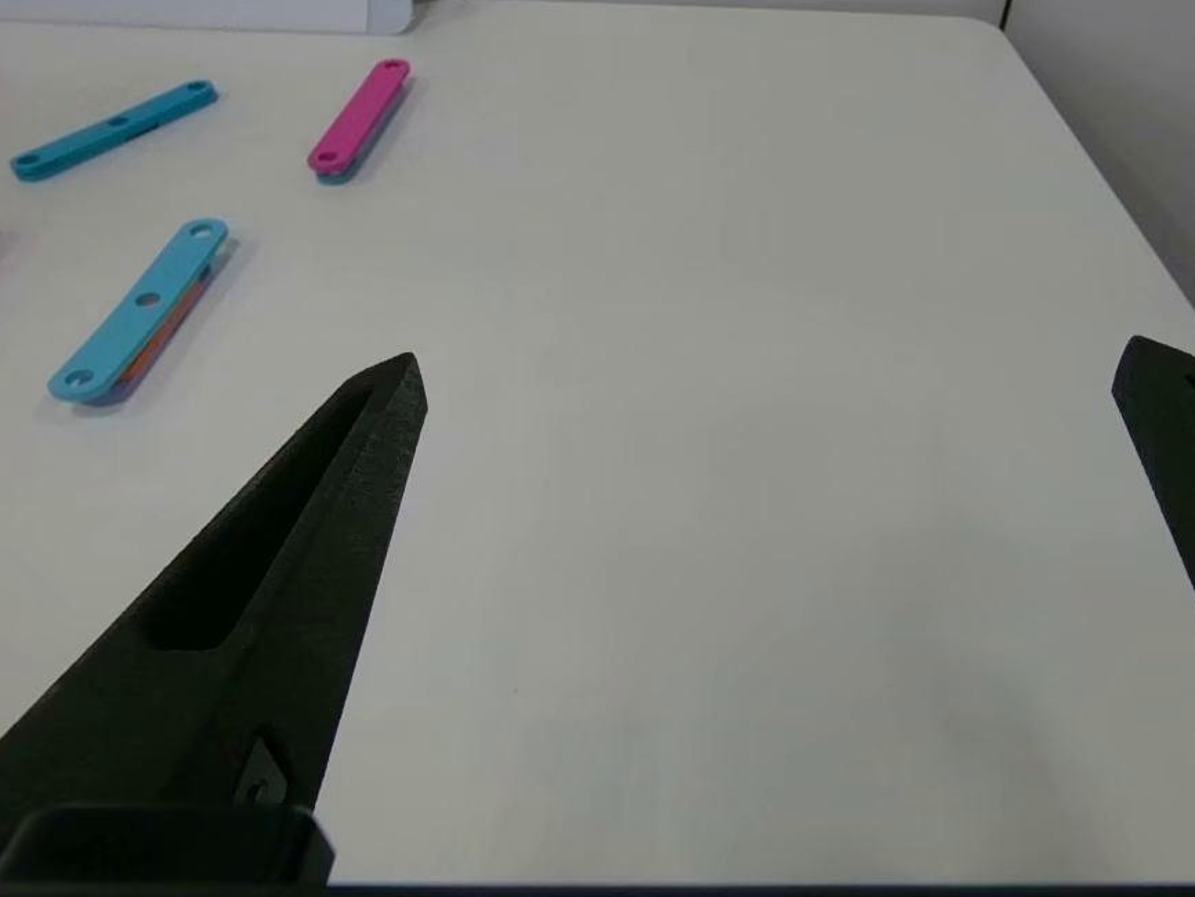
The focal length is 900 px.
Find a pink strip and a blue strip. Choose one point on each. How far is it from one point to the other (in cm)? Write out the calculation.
Pink strip: at (359, 118), depth ~ 47.4 cm
Blue strip: at (176, 104), depth ~ 48.8 cm
Offset across the image ~ 10.7 cm
Depth offset = 48.8 - 47.4 = 1.4 cm
Straight-line distance = sqrt(offset across the image**2 + depth offset**2) = sqrt(10.7**2 + 1.4**2) = 10.8 cm
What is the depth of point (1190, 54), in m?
0.504
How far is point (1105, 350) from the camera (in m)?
0.370
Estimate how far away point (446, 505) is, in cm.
29.4
